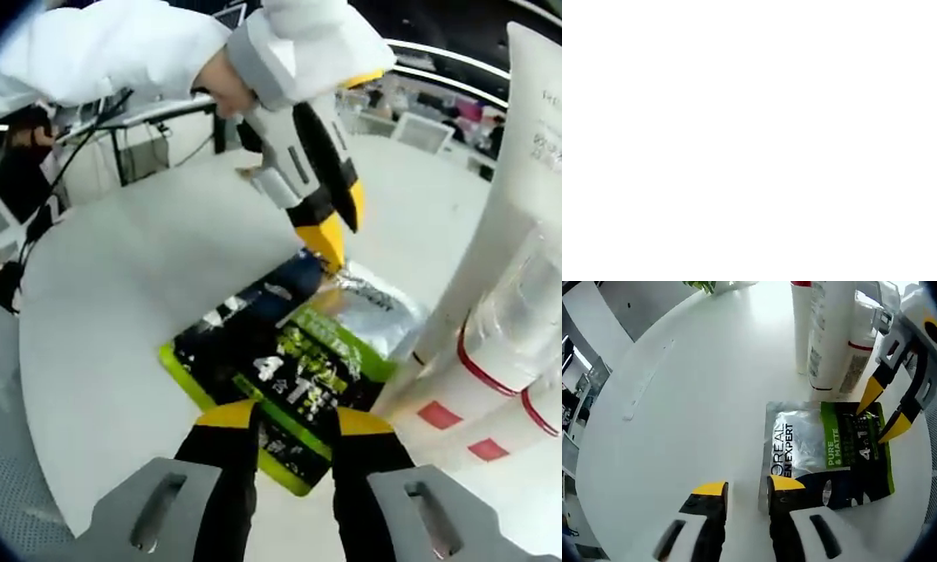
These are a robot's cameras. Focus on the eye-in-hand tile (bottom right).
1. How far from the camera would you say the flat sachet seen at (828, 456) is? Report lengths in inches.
5 inches
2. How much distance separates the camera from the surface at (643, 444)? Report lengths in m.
0.18 metres
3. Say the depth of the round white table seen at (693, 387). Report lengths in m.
0.21 metres
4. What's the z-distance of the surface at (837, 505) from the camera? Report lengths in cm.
10 centimetres
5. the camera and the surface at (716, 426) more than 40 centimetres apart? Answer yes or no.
no
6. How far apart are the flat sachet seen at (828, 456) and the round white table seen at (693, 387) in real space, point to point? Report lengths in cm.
21 centimetres
